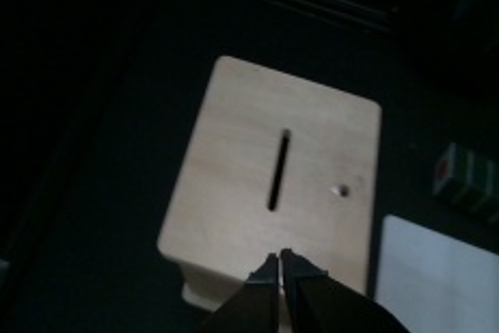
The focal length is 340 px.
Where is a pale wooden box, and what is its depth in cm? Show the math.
Position in the image: (219, 225)
Endpoints: (181, 171), (367, 228)
Size in pixels = sqrt((367 - 181)^2 + (228 - 171)^2) = 195 px
Physical size: about 14.6 cm
Distance from the camera = focal length * physical size / size in pixels = 340 * 14.6 / 195 = 25.5 cm
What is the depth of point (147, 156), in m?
0.376
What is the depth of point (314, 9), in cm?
46.3
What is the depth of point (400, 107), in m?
0.429
